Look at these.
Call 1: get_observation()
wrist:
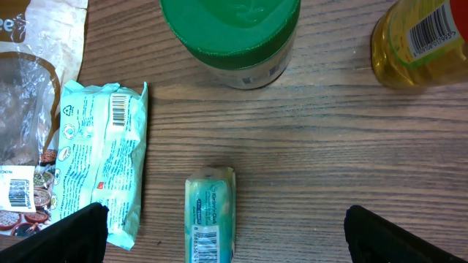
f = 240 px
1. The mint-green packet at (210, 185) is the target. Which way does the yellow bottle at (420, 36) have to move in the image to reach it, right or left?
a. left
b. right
a
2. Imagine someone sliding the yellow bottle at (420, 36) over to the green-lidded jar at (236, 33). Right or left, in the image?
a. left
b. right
a
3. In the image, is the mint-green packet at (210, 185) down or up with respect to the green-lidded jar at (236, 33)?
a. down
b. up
a
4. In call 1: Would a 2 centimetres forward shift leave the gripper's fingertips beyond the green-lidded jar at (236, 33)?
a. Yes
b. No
b
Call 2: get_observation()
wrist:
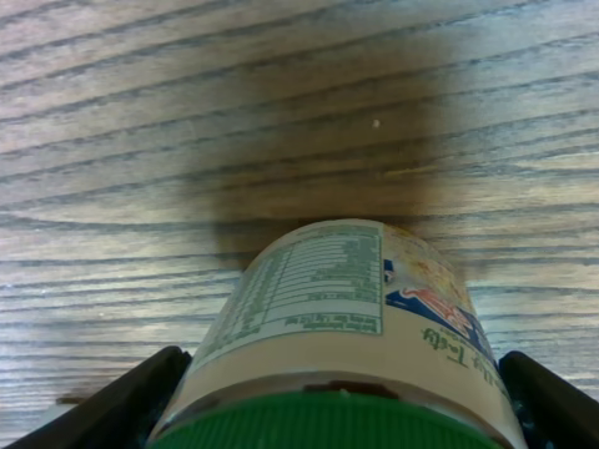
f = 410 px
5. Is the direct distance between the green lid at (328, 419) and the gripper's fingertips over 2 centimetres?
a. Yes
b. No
a
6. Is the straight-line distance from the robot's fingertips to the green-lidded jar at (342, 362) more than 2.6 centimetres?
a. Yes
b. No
a
